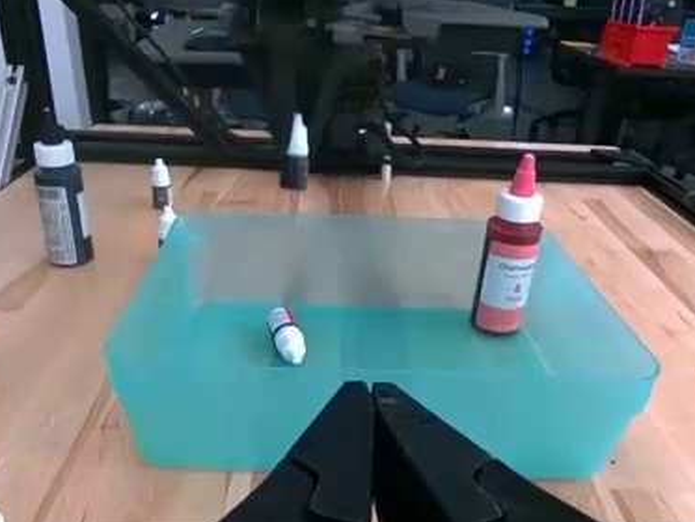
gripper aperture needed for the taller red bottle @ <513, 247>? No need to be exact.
Roughly 3 cm.

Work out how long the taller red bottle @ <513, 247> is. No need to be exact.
Roughly 12 cm.

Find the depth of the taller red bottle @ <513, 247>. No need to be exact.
Roughly 38 cm.

